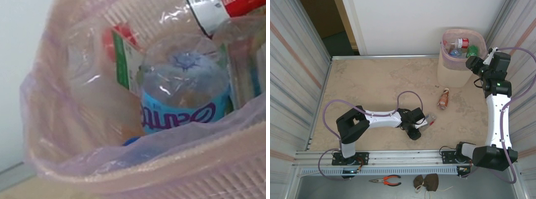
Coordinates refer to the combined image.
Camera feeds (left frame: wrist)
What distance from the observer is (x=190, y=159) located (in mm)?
178

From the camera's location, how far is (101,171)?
20.0 cm

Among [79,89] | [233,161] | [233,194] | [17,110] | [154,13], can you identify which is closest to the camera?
[233,161]

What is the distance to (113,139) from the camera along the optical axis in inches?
12.87

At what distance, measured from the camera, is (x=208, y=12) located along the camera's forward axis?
0.32 meters

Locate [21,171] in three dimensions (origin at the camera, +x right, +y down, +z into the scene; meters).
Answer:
(-0.208, 0.137, 0.756)

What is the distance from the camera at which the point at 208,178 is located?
0.634 ft

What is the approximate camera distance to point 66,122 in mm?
292

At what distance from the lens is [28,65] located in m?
0.66

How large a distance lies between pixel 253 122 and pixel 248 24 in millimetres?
169

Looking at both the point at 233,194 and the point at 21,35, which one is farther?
the point at 21,35

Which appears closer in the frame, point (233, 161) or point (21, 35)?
point (233, 161)

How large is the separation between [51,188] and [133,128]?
0.39 m

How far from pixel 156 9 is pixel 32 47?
12.14 inches

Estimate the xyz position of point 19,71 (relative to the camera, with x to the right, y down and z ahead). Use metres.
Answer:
(-0.186, -0.046, 0.672)

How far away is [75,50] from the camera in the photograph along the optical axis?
0.32 m

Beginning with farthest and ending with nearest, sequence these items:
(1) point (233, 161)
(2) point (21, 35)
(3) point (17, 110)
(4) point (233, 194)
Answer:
(3) point (17, 110), (2) point (21, 35), (4) point (233, 194), (1) point (233, 161)

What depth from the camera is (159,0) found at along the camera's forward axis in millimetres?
381

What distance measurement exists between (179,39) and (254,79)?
0.227ft

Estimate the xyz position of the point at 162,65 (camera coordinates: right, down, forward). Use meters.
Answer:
(0.023, -0.026, 0.295)

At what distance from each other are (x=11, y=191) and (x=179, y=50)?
0.54m

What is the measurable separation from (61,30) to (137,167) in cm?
19.4

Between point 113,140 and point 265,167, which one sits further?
point 113,140
